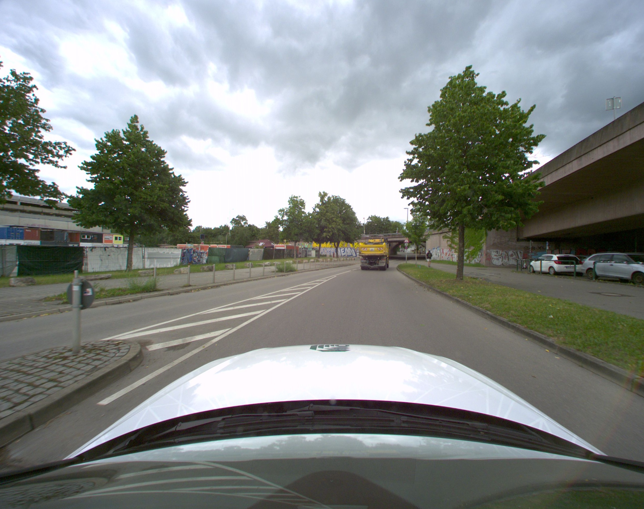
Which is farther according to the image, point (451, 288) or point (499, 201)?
point (499, 201)

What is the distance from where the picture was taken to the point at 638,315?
5243 millimetres

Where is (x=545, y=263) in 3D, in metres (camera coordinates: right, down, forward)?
(15.56, 0.75, 17.14)

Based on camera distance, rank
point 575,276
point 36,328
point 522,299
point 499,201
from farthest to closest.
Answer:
point 575,276 > point 499,201 > point 522,299 > point 36,328

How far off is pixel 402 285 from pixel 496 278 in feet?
20.9

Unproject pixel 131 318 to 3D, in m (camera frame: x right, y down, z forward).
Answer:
(-4.57, 1.53, 5.66)

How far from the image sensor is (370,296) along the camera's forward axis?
28.9ft

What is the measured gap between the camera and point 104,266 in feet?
57.8

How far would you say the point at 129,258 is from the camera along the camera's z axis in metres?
16.4

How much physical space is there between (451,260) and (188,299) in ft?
131

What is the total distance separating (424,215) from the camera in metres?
11.2

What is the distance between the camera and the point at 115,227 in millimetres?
15722

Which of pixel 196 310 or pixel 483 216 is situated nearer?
pixel 196 310

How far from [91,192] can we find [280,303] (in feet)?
49.2

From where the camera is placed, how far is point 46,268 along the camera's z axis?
15062 millimetres

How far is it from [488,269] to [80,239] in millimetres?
89303

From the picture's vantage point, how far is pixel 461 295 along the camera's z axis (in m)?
7.73

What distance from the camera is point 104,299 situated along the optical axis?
7385 millimetres

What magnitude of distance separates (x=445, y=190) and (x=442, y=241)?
3683cm

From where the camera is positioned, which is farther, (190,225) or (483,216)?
(190,225)

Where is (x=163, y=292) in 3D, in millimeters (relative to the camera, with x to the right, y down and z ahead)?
(-6073, 1453, 8965)

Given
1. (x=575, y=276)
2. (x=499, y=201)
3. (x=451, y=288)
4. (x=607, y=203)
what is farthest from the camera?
(x=607, y=203)

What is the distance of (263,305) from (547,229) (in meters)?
27.9
